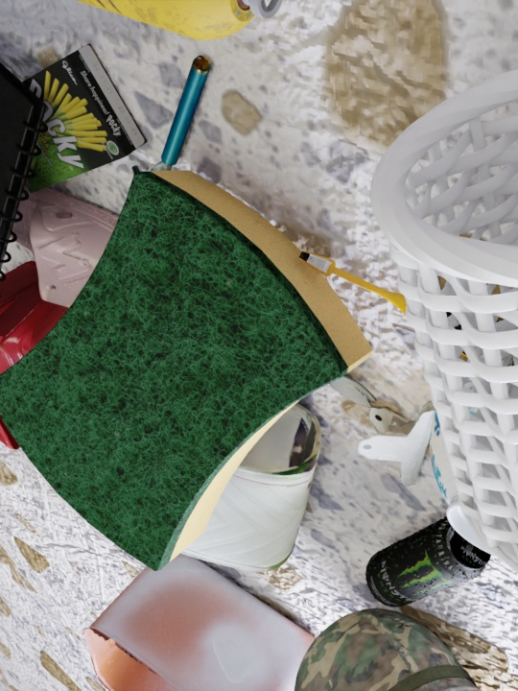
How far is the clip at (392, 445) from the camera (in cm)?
69.3
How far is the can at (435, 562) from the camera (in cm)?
74.9
